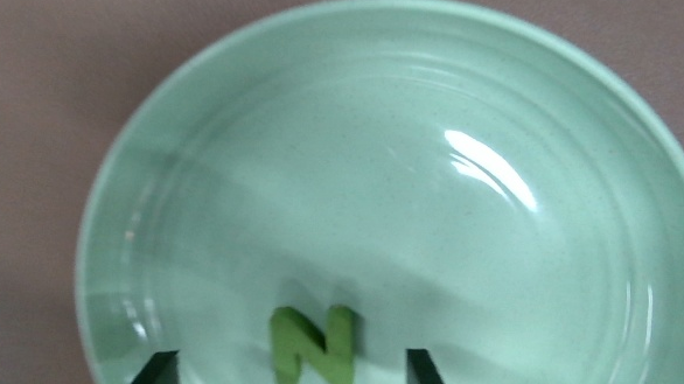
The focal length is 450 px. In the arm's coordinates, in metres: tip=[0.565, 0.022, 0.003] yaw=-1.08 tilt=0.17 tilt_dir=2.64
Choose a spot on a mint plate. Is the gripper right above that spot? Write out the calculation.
Mint plate: at (178, 149)
Spot straight below the gripper: (291, 363)
Error right in the picture ≈ -0.035 m
Error up in the picture ≈ 0.078 m
Picture right, in the arm's axes = (cos(yaw), sin(yaw)) = (cos(-1.08), sin(-1.08)) = (0.471, -0.882)
Picture up, in the arm's axes = (-sin(yaw), cos(yaw)) = (0.882, 0.471)
Move = error right · picture right + error up · picture up = -0.035 · (0.471, -0.882) + 0.078 · (0.882, 0.471) = (0.052, 0.068) m
New position = tip + move = (0.565, 0.022) + (0.052, 0.068) = (0.617, 0.090) m
Length of the move = √(0.052² + 0.068²) = 0.086 m
Lined up (within 0.02 m)? 0.086 ≥ 0.02, so no
